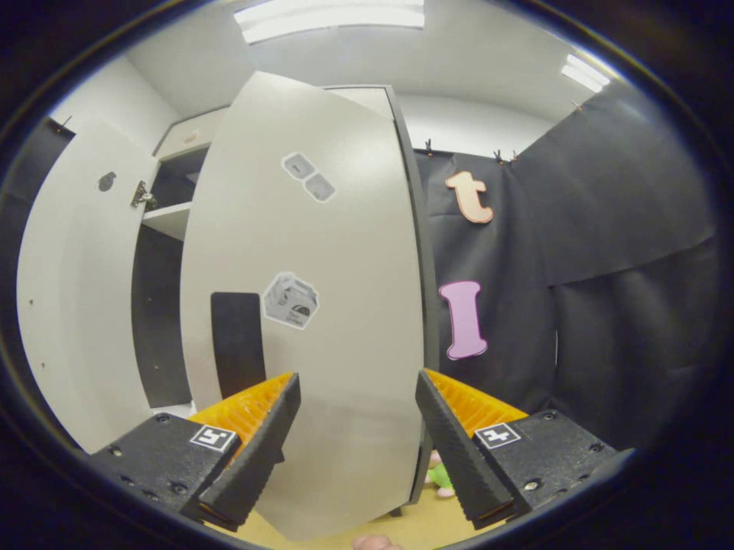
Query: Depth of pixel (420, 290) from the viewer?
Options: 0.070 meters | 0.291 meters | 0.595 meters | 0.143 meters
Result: 0.291 meters
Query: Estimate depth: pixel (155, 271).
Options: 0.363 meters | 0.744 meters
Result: 0.363 meters
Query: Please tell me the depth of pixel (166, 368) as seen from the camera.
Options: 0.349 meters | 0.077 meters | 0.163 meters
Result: 0.349 meters
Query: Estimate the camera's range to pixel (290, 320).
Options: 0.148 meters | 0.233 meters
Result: 0.233 meters
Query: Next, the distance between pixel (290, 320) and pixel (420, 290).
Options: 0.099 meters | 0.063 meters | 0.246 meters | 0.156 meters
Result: 0.156 meters
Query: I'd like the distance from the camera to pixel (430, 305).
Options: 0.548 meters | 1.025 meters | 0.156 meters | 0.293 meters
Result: 0.293 meters
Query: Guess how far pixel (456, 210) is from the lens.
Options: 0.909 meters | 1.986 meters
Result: 0.909 meters
